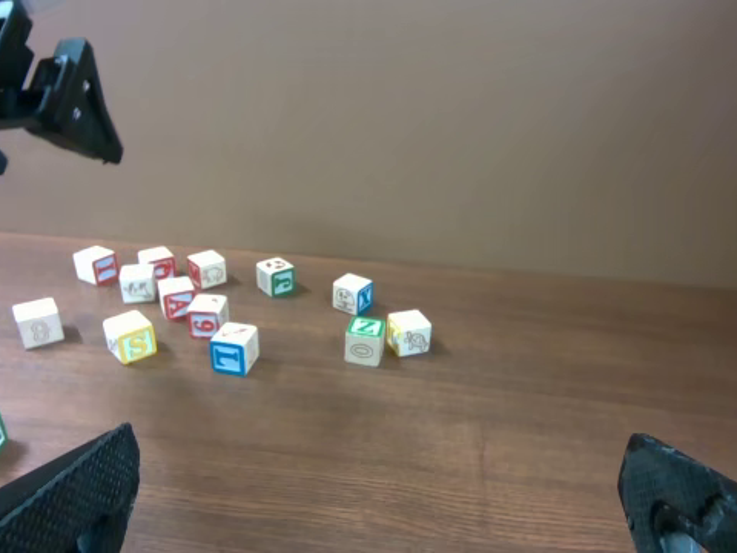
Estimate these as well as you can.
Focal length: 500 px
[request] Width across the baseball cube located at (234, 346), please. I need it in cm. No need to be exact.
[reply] roughly 4cm
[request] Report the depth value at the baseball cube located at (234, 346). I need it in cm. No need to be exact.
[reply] roughly 40cm
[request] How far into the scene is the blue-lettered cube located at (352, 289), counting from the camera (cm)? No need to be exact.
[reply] roughly 51cm
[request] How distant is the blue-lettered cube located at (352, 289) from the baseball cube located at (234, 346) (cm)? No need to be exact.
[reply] roughly 14cm
